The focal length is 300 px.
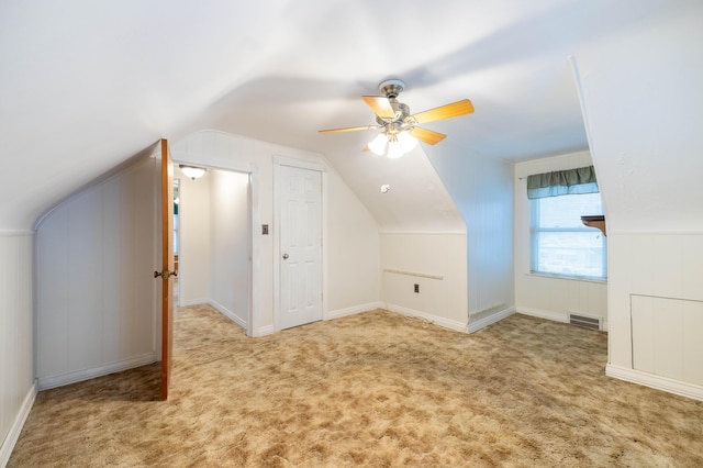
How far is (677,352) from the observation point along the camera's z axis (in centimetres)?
225

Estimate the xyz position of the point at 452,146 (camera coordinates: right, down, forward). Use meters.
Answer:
(1.14, -0.99, 3.37)

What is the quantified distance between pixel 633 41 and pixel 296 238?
3266mm

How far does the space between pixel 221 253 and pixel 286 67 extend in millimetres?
3348

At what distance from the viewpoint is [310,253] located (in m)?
3.88

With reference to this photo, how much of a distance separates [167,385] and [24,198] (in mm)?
1447

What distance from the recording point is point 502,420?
191 centimetres

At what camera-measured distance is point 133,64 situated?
0.96 metres

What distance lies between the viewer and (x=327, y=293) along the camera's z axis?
13.3 ft

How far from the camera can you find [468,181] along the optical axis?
361 centimetres

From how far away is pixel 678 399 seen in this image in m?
2.14

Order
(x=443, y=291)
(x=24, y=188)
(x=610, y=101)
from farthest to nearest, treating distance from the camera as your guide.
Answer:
(x=443, y=291) → (x=610, y=101) → (x=24, y=188)

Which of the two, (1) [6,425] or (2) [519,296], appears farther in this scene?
(2) [519,296]

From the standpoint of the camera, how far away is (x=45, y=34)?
641mm

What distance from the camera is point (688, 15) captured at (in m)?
1.44

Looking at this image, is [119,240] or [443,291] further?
[443,291]

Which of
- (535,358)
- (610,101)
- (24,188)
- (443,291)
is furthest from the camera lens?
(443,291)

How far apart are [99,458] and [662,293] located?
3894mm

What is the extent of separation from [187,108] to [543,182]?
4166 millimetres

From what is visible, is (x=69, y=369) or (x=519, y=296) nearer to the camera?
(x=69, y=369)

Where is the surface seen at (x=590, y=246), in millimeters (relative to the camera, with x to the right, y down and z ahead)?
(2990, 158, 3730)

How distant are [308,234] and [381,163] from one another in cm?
129

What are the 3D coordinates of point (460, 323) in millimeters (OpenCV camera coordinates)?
(1328, 1088, 3623)
